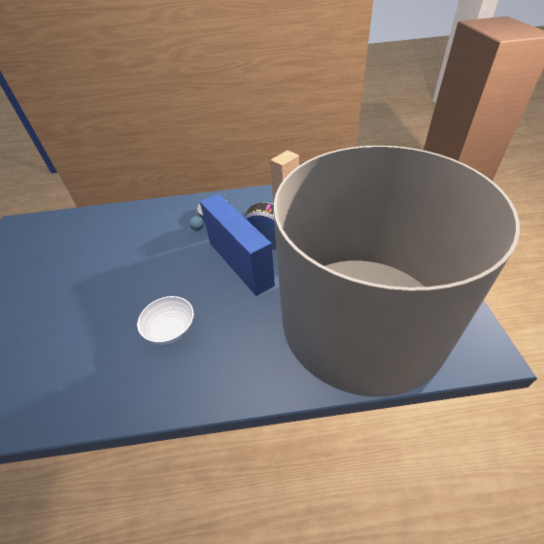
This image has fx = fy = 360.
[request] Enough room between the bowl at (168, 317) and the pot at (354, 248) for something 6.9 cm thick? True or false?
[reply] True.
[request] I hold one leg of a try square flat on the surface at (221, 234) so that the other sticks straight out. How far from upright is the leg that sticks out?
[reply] 90 deg.
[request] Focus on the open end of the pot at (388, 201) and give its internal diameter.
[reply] 24.1 cm.
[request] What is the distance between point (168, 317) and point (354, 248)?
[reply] 31.9 cm.
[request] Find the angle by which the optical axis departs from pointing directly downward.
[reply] 43 deg.
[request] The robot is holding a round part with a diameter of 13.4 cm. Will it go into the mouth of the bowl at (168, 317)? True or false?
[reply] False.
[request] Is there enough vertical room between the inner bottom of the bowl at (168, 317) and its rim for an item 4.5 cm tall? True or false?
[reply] False.
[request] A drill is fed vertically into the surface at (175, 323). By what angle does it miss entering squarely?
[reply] 1 deg.
